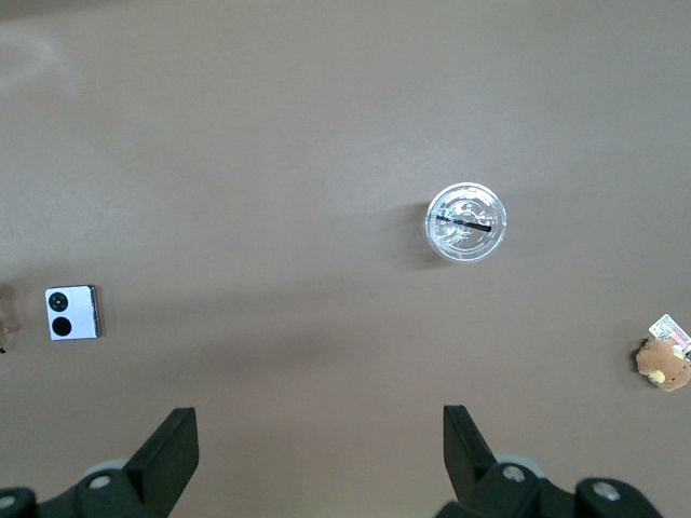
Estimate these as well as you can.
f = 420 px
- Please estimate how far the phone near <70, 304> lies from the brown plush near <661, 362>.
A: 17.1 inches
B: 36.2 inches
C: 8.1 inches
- B
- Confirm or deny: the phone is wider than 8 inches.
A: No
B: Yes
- A
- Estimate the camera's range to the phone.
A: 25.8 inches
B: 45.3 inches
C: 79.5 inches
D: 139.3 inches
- A
